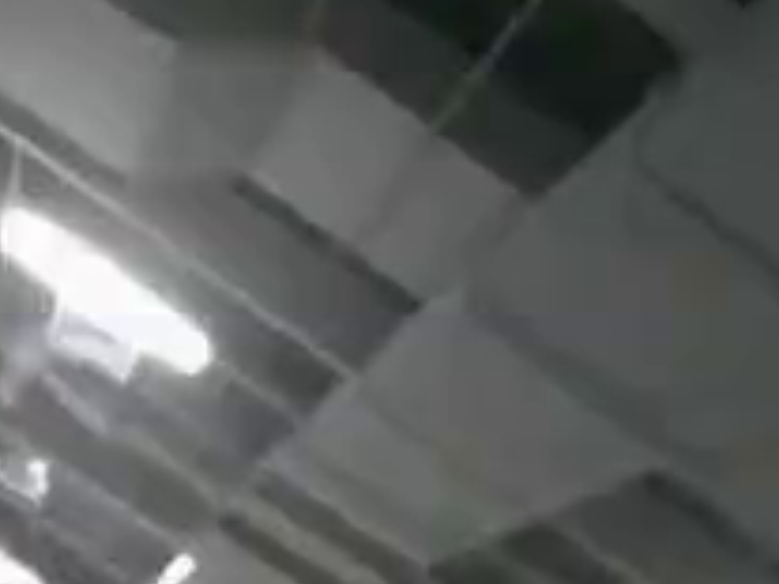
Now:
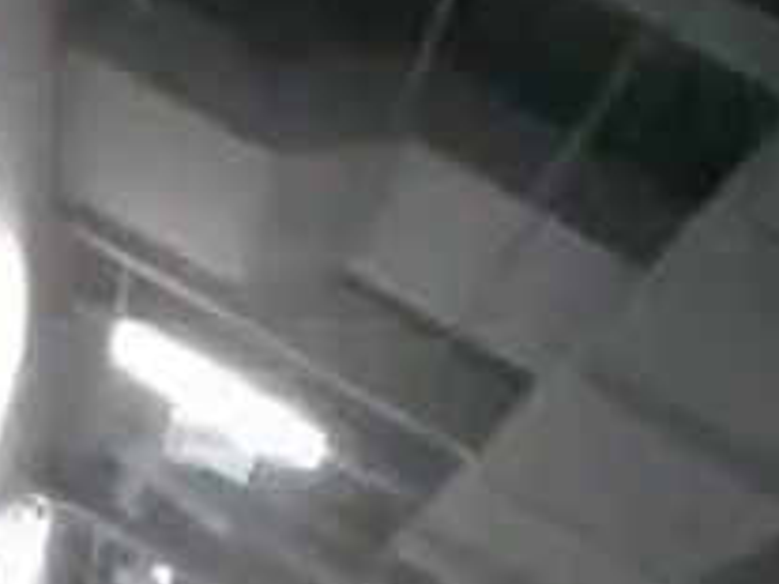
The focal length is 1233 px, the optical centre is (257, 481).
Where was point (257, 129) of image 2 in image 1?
[164, 21]
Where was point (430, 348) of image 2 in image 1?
[321, 262]
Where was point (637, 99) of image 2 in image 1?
[545, 31]
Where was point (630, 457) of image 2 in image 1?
[504, 387]
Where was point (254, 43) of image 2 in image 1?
out of view
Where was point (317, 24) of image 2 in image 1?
out of view
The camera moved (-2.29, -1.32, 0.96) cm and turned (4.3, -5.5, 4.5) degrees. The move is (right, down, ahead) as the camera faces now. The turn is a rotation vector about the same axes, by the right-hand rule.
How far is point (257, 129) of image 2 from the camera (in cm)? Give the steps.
Same point in image 1: (164, 21)
Lens distortion: small
Without the rotation = (164, 21) rotated by (-4.3, 5.5, -4.5) degrees = (252, 129)
Parallax in x = 252 - 257 = -5 px, too small to triangulate
Depth by eye ≈ 486.8 cm
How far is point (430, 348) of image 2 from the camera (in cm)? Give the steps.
Same point in image 1: (321, 262)
Lens distortion: small
Without the rotation = (321, 262) rotated by (-4.3, 5.5, -4.5) degrees = (425, 346)
Parallax in x = 425 - 430 = -5 px, too small to triangulate
Depth by eye ≈ 618.7 cm
